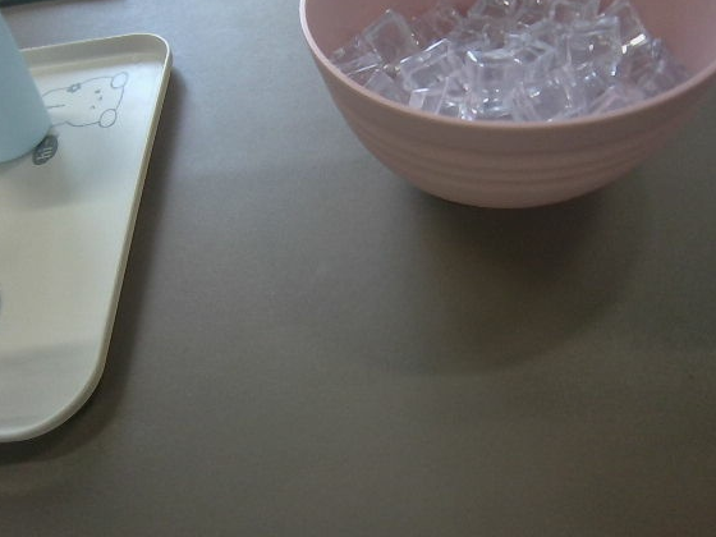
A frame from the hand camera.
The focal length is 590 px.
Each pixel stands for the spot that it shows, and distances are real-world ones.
[request] what is distance between pixel (601, 395) and pixel (100, 128)
[reply] The 3D distance between pixel (601, 395) and pixel (100, 128) comes to 34.8 cm.
[request] How far from the camera would you say pixel (90, 73) is?
[reply] Relative to the camera, pixel (90, 73) sits at a depth of 44.2 cm.
[request] Quick one: depth of pixel (304, 380)?
[reply] In camera coordinates, pixel (304, 380) has a depth of 27.7 cm.
[request] Between pixel (304, 380) and pixel (90, 73), what's the distance?
[reply] The 3D distance between pixel (304, 380) and pixel (90, 73) comes to 30.9 cm.
